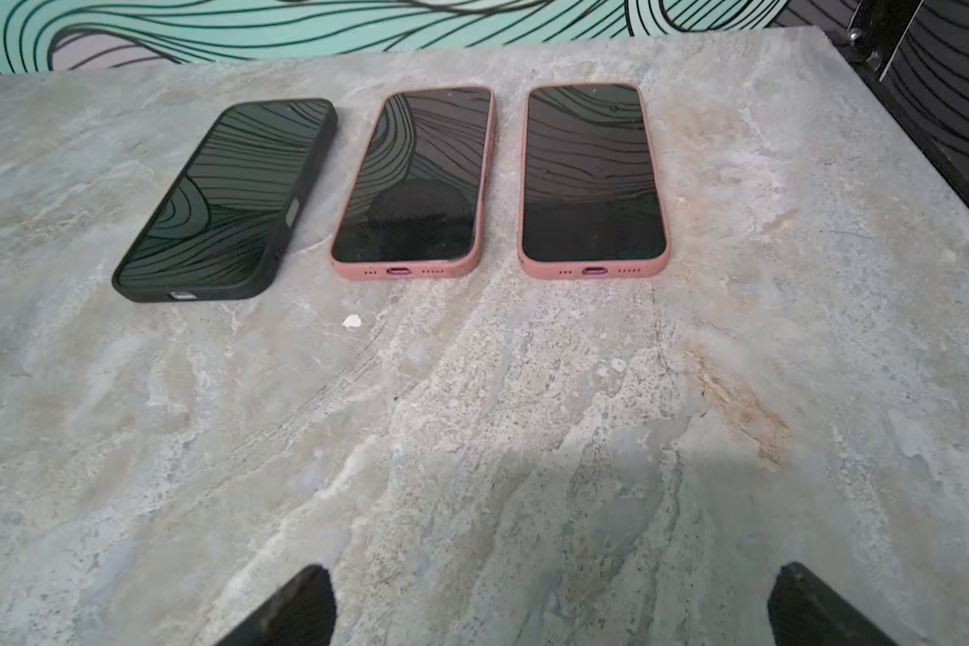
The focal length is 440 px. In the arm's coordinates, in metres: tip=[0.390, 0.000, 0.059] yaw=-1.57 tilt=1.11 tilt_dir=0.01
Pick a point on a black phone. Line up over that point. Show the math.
Black phone: at (227, 197)
Where the gripper would land: (545, 621)
Offset right in the picture ≈ -0.174 m
Offset up in the picture ≈ 0.186 m
Picture right, in the arm's axes = (cos(yaw), sin(yaw)) = (cos(-1.57), sin(-1.57)) = (0.001, -1.000)
Picture up, in the arm's axes = (-sin(yaw), cos(yaw)) = (1.000, 0.001)
Move = offset right × picture right + offset up × picture up = -0.174 × (0.001, -1.000) + 0.186 × (1.000, 0.001) = (0.186, 0.174) m
Goal = tip + move = (0.390, 0.000) + (0.186, 0.174) = (0.576, 0.174) m
Distance to move = √(0.186² + 0.174²) = 0.255 m
Lined up to begin with (within 0.02 m)? 0.255 ≥ 0.02, so no
